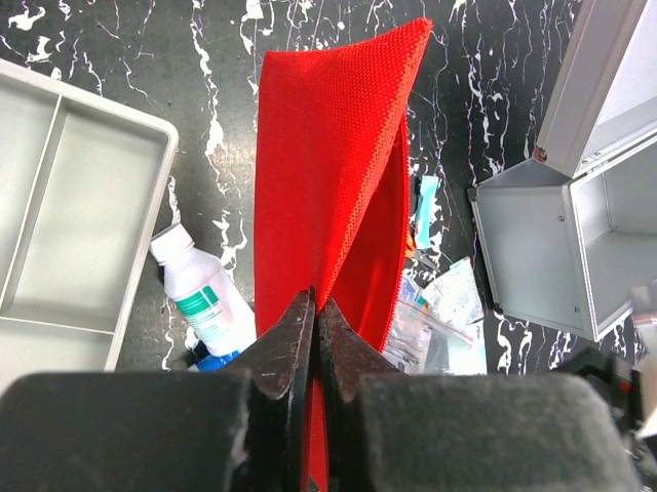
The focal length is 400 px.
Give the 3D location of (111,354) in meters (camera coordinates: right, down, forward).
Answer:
(-0.141, 0.071, 0.269)

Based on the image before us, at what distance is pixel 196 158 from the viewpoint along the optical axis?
0.313 metres

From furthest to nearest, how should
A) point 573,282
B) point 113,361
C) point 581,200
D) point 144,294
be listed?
point 581,200, point 573,282, point 144,294, point 113,361

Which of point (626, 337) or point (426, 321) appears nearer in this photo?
point (426, 321)

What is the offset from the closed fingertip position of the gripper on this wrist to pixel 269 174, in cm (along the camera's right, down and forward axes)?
(-1.9, -4.9, 1.7)

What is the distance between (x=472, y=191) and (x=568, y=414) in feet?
1.425

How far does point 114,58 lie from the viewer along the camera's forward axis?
28.0 cm

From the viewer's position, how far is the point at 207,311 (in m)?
0.285

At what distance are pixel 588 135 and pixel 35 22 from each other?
15.70 inches

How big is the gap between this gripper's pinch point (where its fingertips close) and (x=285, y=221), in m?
0.032

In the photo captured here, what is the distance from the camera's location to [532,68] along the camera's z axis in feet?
1.539

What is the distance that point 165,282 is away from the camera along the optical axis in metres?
0.290

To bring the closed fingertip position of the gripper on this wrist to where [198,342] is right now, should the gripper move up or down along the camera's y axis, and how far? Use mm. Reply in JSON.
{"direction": "down", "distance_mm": 58}

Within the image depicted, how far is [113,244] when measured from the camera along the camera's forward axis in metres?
0.290

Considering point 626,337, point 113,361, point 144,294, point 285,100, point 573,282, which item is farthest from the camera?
point 626,337

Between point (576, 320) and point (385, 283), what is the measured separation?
309 mm

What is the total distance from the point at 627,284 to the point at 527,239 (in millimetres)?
152

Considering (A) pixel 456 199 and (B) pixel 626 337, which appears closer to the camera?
(A) pixel 456 199

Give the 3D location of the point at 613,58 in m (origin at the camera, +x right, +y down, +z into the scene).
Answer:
(0.200, -0.130, 0.272)

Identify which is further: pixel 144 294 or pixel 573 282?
pixel 573 282

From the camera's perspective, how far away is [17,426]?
1.21 inches

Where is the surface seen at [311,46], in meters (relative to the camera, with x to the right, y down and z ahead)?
(-0.008, -0.175, 0.345)

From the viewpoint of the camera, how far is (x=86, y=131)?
0.276 m

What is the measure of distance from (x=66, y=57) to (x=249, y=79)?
12.8cm

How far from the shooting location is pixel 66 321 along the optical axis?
268mm

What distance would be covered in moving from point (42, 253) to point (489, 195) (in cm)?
39.7

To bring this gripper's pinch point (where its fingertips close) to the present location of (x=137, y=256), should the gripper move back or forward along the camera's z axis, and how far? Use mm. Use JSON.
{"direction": "forward", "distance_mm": 121}
